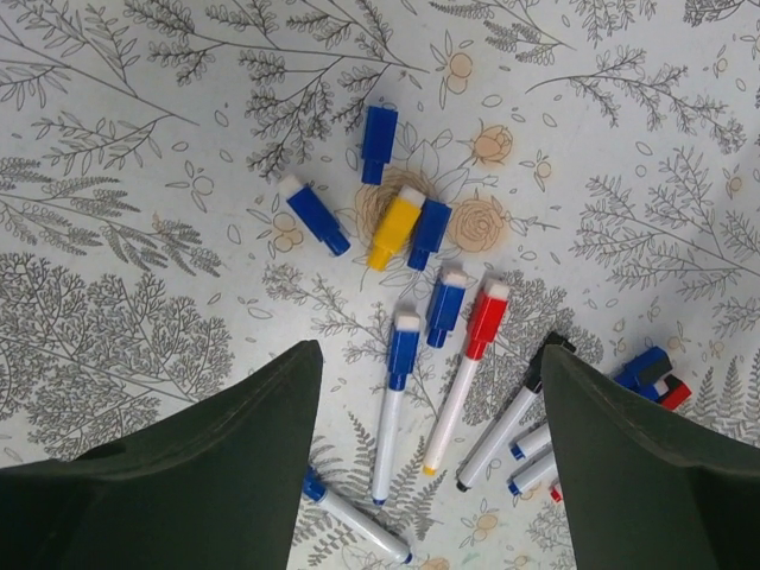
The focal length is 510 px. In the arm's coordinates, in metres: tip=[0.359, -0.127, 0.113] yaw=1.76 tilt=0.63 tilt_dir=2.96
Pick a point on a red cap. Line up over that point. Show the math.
Red cap: pixel (493, 297)
Where the gripper would land: (383, 272)
Gap right in the image: about 0.054 m
Gap up in the image: about -0.015 m
Image right, in the arm's axes = (cos(yaw), sin(yaw)) = (cos(1.76), sin(1.76)) = (-0.188, 0.982)
Image up, in the arm's axes = (-sin(yaw), cos(yaw)) = (-0.982, -0.188)
Move = gap right * image right + gap up * image up = 0.054 * (-0.188, 0.982) + (-0.015) * (-0.982, -0.188) = (0.005, 0.056) m
Target = tip + move = (0.359, -0.127) + (0.005, 0.056) = (0.364, -0.071) m
Length of the move = sqrt(0.005^2 + 0.056^2) = 0.056 m
Lined up to begin with (within 0.02 m)? 0.056 >= 0.02, so no
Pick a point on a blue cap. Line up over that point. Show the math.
Blue cap: pixel (434, 219)
Where the gripper would land: (383, 272)
Gap right in the image: about 0.023 m
Gap up in the image: about 0.025 m
Image right, in the arm's axes = (cos(yaw), sin(yaw)) = (cos(1.76), sin(1.76)) = (-0.188, 0.982)
Image up, in the arm's axes = (-sin(yaw), cos(yaw)) = (-0.982, -0.188)
Move = gap right * image right + gap up * image up = 0.023 * (-0.188, 0.982) + 0.025 * (-0.982, -0.188) = (-0.029, 0.018) m
Target = tip + move = (0.359, -0.127) + (-0.029, 0.018) = (0.330, -0.109) m
Length of the move = sqrt((-0.029)^2 + 0.018^2) = 0.034 m
Lined up to begin with (within 0.02 m)? 0.034 >= 0.02, so no
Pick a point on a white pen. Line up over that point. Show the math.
White pen: pixel (318, 493)
Where the gripper would land: (383, 272)
Gap right in the image: about -0.037 m
Gap up in the image: about -0.118 m
Image right, in the arm's axes = (cos(yaw), sin(yaw)) = (cos(1.76), sin(1.76)) = (-0.188, 0.982)
Image up, in the arm's axes = (-sin(yaw), cos(yaw)) = (-0.982, -0.188)
Move = gap right * image right + gap up * image up = -0.037 * (-0.188, 0.982) + (-0.118) * (-0.982, -0.188) = (0.123, -0.014) m
Target = tip + move = (0.359, -0.127) + (0.123, -0.014) = (0.482, -0.141) m
Length of the move = sqrt(0.123^2 + (-0.014)^2) = 0.124 m
Lined up to begin with (within 0.02 m)? 0.124 >= 0.02, so no
